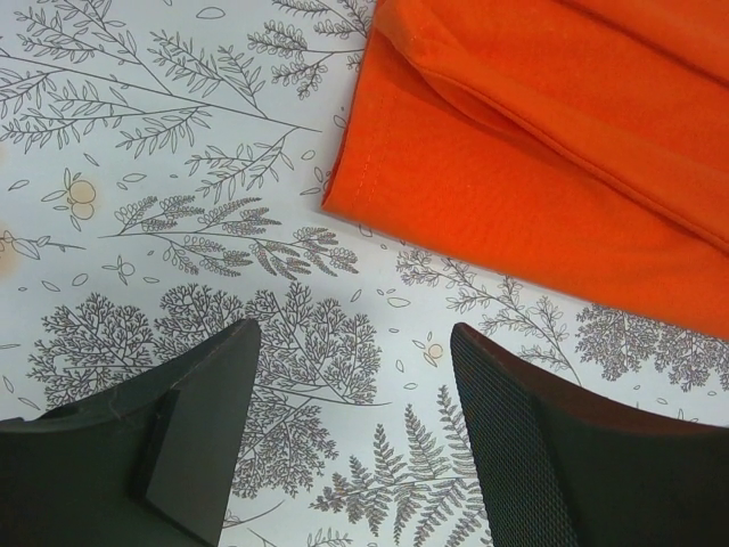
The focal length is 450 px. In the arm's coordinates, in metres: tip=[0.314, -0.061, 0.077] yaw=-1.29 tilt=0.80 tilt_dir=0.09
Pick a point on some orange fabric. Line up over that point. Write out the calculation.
Orange fabric: at (540, 141)
Spot straight below the gripper: (327, 303)
Gap right in the image ≈ 0.098 m
Gap up in the image ≈ 0.076 m
Image right, in the arm's axes = (cos(yaw), sin(yaw)) = (cos(-1.29), sin(-1.29)) = (0.277, -0.961)
Image up, in the arm's axes = (-sin(yaw), cos(yaw)) = (0.961, 0.277)
Move = gap right * image right + gap up * image up = 0.098 * (0.277, -0.961) + 0.076 * (0.961, 0.277) = (0.100, -0.073) m
Goal = tip + move = (0.314, -0.061) + (0.100, -0.073) = (0.414, -0.134) m
Length of the move = sqrt(0.100^2 + (-0.073)^2) = 0.124 m
Already lined up (within 0.02 m)? 0.124 >= 0.02, so no
